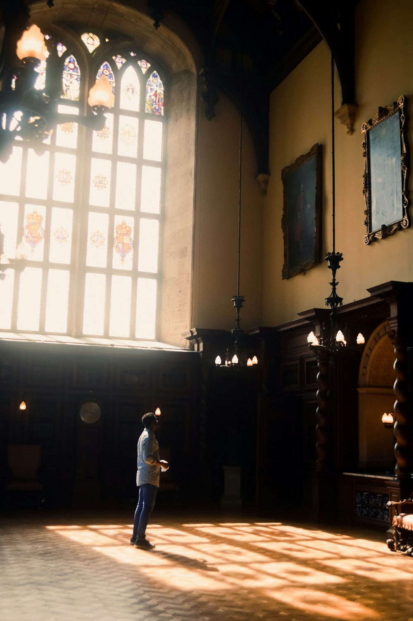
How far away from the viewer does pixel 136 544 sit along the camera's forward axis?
7281 millimetres

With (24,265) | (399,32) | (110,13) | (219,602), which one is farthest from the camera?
(110,13)

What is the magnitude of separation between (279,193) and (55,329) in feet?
16.7

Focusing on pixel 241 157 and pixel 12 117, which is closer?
pixel 12 117

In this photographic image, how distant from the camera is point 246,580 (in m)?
5.77

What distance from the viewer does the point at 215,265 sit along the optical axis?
13.2 meters

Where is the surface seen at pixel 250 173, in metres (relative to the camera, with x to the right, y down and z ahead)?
(0.91, -2.80, 13.76)

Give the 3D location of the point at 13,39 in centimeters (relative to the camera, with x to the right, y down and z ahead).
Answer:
(-117, -164, 406)

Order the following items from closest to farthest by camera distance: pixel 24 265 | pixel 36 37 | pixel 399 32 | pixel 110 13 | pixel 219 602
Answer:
pixel 36 37 < pixel 219 602 < pixel 24 265 < pixel 399 32 < pixel 110 13

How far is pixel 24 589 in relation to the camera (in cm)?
516

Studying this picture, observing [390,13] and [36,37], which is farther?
[390,13]

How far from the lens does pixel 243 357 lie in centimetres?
1249

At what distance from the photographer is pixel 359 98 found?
1054cm

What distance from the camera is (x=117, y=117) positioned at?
13.9m

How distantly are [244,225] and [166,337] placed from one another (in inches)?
108

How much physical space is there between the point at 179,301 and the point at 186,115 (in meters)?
3.86

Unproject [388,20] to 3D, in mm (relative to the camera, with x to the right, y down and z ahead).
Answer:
(2687, -4270, 9914)

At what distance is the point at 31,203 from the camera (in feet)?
43.0

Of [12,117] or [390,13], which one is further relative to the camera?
[390,13]

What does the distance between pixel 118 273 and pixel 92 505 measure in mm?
4587

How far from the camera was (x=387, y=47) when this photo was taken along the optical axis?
9914mm

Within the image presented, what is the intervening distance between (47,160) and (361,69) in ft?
20.6

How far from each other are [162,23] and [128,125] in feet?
6.87
